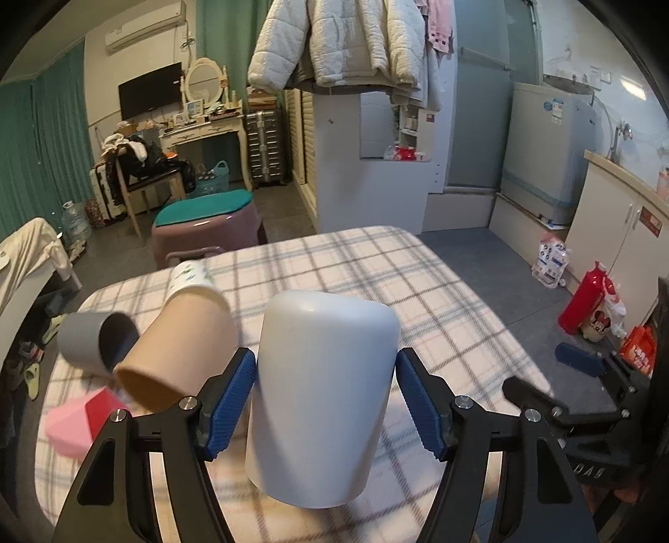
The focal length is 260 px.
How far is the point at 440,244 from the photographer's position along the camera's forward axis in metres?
1.335

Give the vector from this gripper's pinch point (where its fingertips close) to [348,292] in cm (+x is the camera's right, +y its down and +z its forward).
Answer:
(2.8, -2.7, 16.5)

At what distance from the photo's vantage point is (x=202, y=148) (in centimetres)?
192.8

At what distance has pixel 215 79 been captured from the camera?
1630 millimetres

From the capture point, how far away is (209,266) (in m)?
0.344

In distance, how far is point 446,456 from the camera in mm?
57

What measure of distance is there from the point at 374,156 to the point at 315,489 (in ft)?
4.146

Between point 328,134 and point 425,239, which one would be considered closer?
point 328,134

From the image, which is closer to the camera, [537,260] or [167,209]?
[167,209]

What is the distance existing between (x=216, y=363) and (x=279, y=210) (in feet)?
5.607

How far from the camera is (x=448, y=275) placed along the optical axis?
1.029 ft

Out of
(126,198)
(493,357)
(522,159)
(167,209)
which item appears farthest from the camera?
(126,198)

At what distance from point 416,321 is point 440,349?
0.135ft

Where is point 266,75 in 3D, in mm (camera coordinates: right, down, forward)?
(-178, -644, 576)

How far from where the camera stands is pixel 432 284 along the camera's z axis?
0.301 metres

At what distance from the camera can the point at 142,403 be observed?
0.155 metres

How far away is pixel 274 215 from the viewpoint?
5.540 feet

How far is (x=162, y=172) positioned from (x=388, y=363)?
5.829 feet

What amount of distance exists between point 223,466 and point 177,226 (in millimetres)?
621

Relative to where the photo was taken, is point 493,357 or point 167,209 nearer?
point 493,357

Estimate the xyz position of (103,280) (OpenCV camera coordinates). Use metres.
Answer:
(-1.407, -0.034, 1.184)

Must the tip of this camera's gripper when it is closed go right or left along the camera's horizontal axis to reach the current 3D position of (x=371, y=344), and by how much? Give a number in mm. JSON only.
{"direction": "right", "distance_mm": 17}

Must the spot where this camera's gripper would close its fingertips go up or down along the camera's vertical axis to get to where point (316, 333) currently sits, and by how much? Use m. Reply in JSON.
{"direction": "up", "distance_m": 0.018}

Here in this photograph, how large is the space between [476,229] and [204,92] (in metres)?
2.559

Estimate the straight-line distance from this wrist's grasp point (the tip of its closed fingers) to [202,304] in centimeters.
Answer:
11.5

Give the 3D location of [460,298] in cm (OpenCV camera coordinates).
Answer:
(16.3, 1.5, 27.9)

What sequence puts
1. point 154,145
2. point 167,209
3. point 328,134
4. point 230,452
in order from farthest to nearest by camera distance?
1. point 154,145
2. point 328,134
3. point 167,209
4. point 230,452
